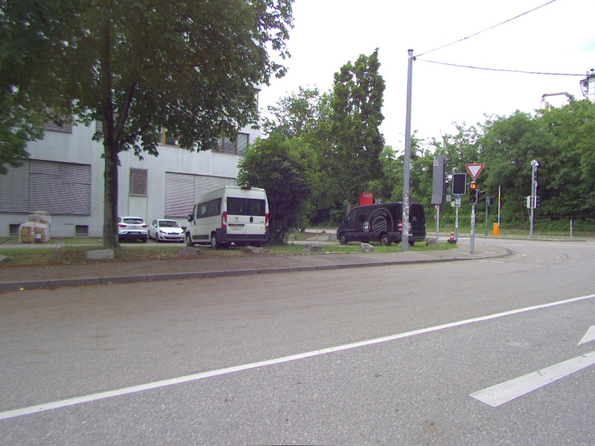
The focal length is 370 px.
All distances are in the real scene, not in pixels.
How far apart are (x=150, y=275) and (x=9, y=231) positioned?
67.0ft

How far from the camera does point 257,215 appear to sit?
1475cm

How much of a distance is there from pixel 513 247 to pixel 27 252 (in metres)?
21.6

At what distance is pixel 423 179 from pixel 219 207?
147 ft

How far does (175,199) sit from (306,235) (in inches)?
430

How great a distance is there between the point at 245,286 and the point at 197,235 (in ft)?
27.6

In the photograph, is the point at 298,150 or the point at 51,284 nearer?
the point at 51,284

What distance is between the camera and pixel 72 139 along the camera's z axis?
81.5ft

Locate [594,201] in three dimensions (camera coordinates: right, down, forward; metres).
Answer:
(27.03, -1.90, 33.58)

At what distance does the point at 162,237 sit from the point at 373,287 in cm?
1854

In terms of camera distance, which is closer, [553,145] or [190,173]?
[190,173]

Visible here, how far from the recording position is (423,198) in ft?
169

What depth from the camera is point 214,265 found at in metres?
10.3

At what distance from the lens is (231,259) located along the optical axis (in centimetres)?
1157

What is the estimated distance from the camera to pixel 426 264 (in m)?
12.6

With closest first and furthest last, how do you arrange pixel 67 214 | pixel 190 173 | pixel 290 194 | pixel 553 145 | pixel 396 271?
pixel 396 271 → pixel 290 194 → pixel 67 214 → pixel 190 173 → pixel 553 145

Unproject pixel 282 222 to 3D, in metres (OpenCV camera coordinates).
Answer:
(-0.75, -0.01, 18.77)

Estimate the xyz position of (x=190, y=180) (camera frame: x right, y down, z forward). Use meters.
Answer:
(-8.60, -3.28, 29.32)

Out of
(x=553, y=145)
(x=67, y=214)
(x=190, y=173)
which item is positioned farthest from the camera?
(x=553, y=145)

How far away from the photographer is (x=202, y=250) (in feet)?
42.1

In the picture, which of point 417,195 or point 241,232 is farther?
point 417,195

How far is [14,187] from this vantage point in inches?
915

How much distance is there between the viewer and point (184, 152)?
2891 cm
